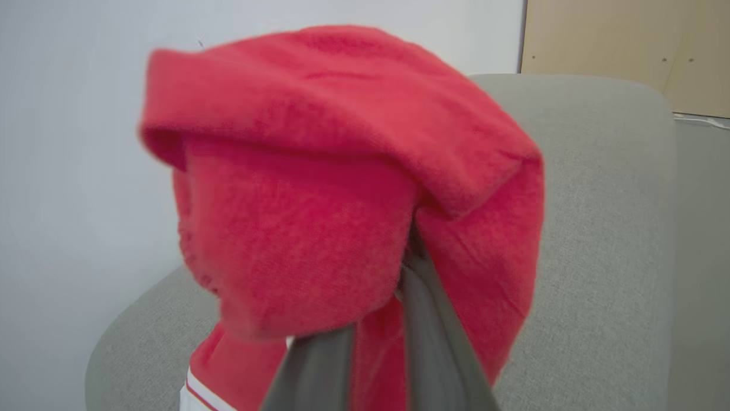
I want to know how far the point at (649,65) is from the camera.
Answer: Around 104.5 centimetres
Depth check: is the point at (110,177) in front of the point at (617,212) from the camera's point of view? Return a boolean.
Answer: False
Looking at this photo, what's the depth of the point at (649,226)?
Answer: Around 29.0 centimetres
